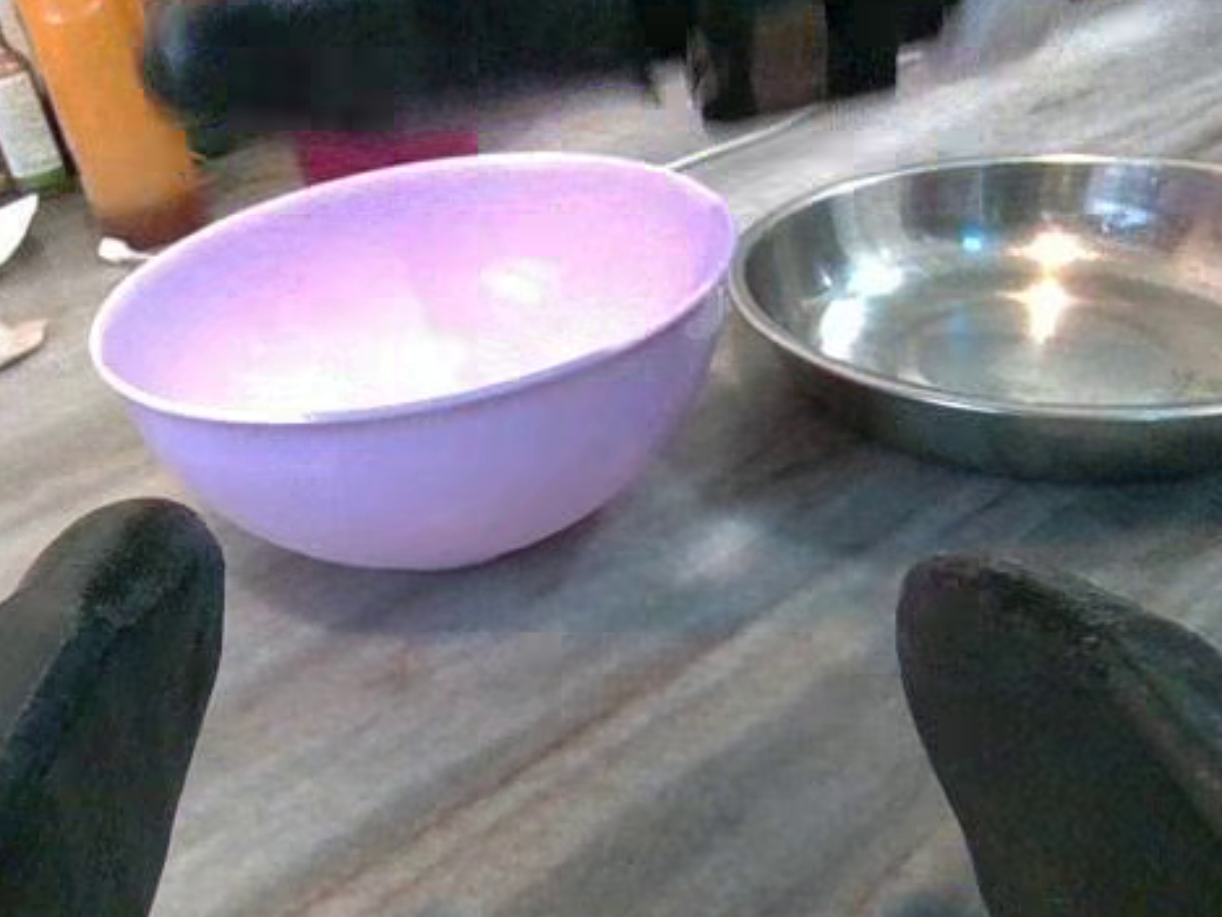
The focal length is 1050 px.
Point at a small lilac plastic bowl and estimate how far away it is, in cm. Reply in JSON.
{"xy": [426, 348], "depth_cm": 29.3}
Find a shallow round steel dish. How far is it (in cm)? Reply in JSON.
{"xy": [1040, 312], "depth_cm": 28.2}
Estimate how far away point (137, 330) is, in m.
0.251
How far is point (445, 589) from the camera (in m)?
0.231
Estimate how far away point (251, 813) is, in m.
0.187
